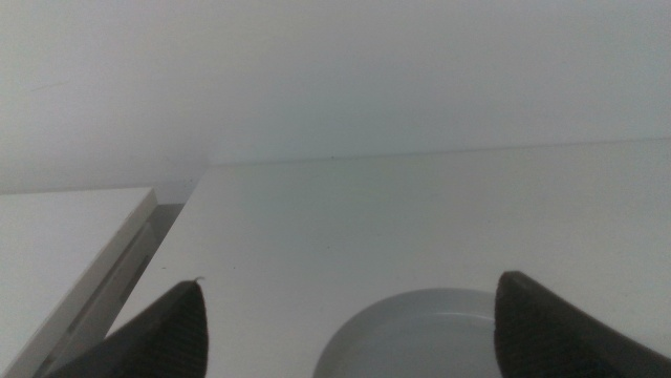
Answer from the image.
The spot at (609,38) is 13.3 cm above the tabletop.
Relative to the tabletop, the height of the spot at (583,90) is 7.1 cm.
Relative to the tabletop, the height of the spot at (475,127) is 3.3 cm.
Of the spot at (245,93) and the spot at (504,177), the spot at (504,177) is lower.
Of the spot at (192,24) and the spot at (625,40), the spot at (625,40) is lower.
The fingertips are 17.7 cm off the tabletop.
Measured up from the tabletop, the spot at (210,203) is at 0.0 cm.
